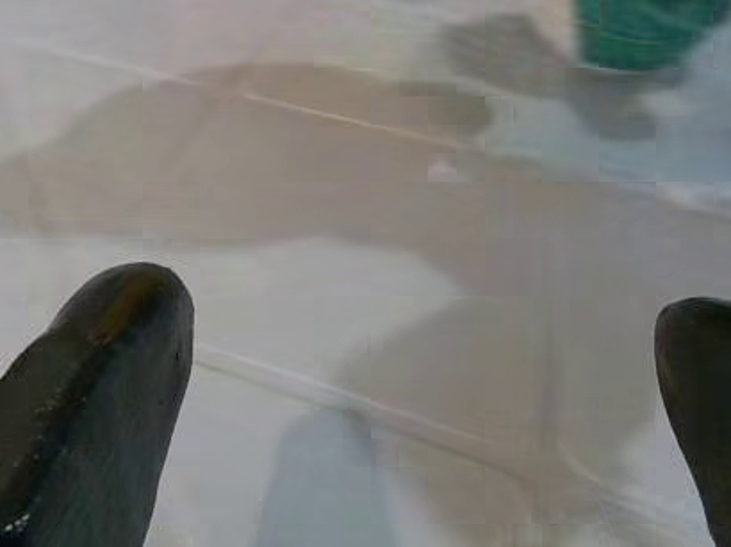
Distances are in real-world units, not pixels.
**How far is the spot at [509, 177] away from the spot at [689, 102]? Roughly is fine. Tell me briefly.**
Roughly 0.09 m.

**The spot at [163, 86] — depth? Roughly is fine. Tell me briefly.**
Roughly 0.25 m from the viewpoint.

**depth from camera for the spot at [70, 253]
Roughly is fine. Tell me briefly.**
Looks like 0.18 m.

**How far does the spot at [323, 214] lie from the point of view of this shot? Roughly is fine. Tell me briefly.**
The spot at [323, 214] sits about 0.20 m away.

**What is the true 3D distance from the spot at [163, 86] to the spot at [624, 57]? Roughly is fine. Tell me briefly.**
0.17 m or so.

**What's the depth to the spot at [624, 57]? Roughly is fine. Tell me briefly.**
I'd say 0.26 m.

**Distance between the spot at [102, 546] and the spot at [323, 214] please
Roughly is fine. Tell me briefly.**
Estimated: 0.14 m.

